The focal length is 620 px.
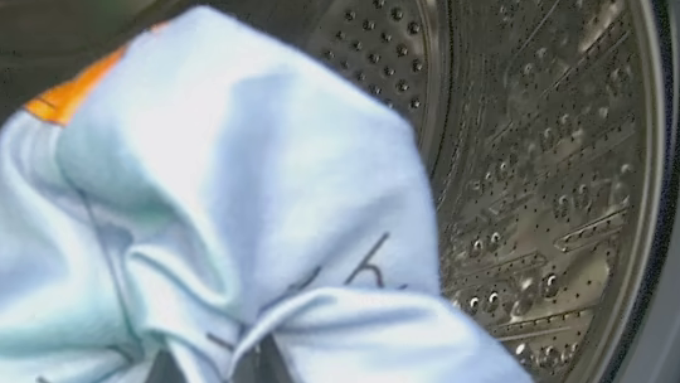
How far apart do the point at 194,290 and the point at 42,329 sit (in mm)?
24

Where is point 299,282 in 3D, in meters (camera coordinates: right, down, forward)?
(-0.006, 0.013, 0.091)

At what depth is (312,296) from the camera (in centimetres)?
9.0

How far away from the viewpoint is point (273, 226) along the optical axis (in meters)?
0.09

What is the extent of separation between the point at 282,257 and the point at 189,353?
0.02 metres

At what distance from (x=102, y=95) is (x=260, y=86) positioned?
0.88 inches

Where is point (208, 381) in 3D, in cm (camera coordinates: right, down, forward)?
(-1.7, 2.5, 8.0)

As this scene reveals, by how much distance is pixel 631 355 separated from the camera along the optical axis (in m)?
0.22

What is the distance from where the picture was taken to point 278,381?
0.264 feet

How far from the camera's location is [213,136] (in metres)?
0.08

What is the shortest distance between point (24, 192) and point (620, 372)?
0.20 m

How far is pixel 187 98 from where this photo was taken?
0.08 metres

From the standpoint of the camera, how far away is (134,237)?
0.285 feet

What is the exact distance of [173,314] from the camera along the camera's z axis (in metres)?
0.08

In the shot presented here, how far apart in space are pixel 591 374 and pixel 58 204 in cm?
20.6

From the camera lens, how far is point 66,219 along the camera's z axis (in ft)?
0.28

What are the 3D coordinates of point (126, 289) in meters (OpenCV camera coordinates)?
(-0.030, 0.014, 0.085)
